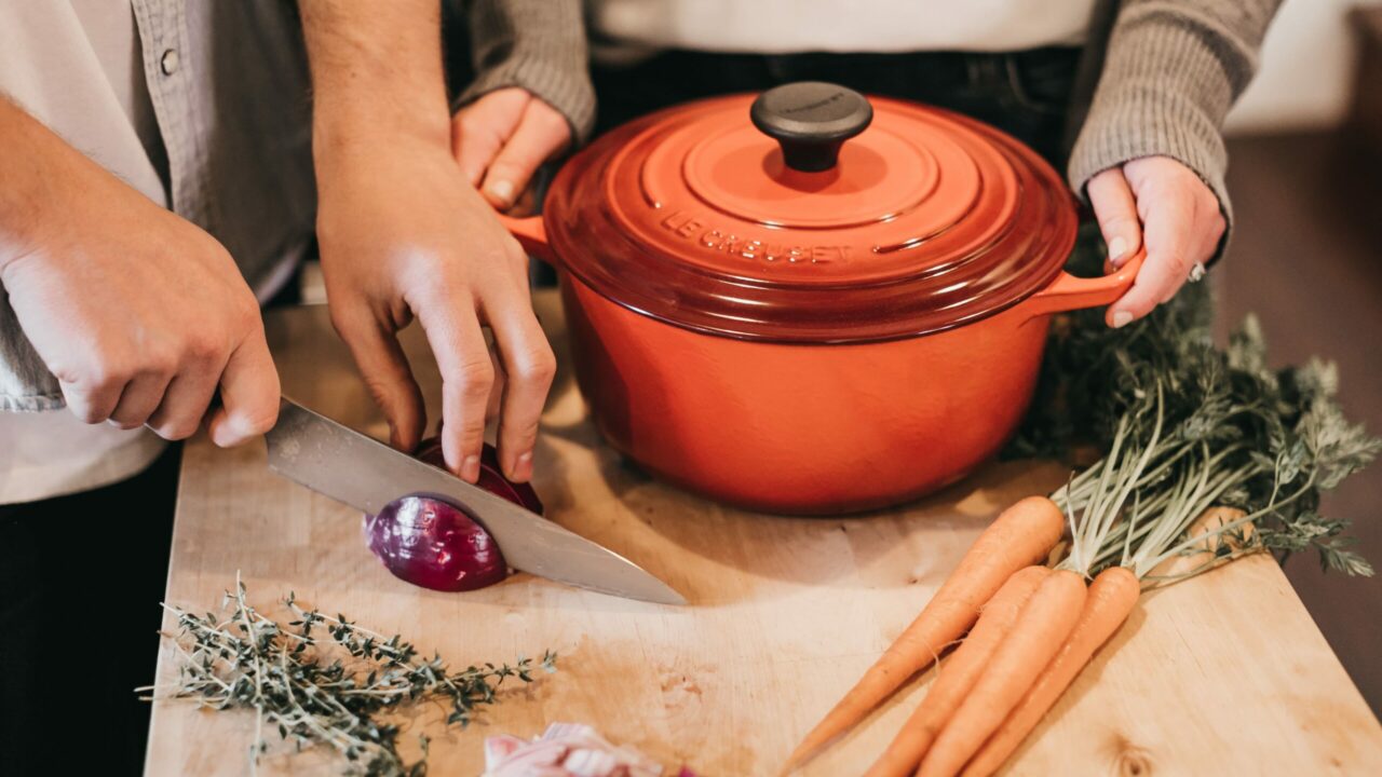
Query: What is the true 3D distance from the carrot located at (x=944, y=613) to the pot lid located at (x=810, y=219)?
a. 78.3 centimetres
b. 30.3 centimetres
c. 18.8 centimetres
d. 48.7 centimetres
Result: c
Query: From the camera's point of view, is the pot lid or the sweater sleeve cuff located at (x=542, y=87) farther away?
a. the pot lid
b. the sweater sleeve cuff
Result: b
Query: Tell me how much more distant the spot at (x=285, y=114) is than the spot at (x=710, y=624).
a. 9.2 centimetres
b. 14.2 centimetres
c. 6.0 centimetres
Result: b
Query: Estimate depth: the carrot located at (x=944, y=613).
a. 47.6 centimetres
b. 113.5 centimetres
c. 175.3 centimetres
d. 73.5 centimetres
Result: d
Query: Compare the depth of the spot at (x=193, y=662) and the spot at (x=1054, y=435). Which is farther?
a. the spot at (x=193, y=662)
b. the spot at (x=1054, y=435)
Result: b
Query: How far apart are the chef's knife located at (x=405, y=473) and the spot at (x=710, y=624) in real space, point to point?
a. 9.5 centimetres
b. 15.5 centimetres
Result: b
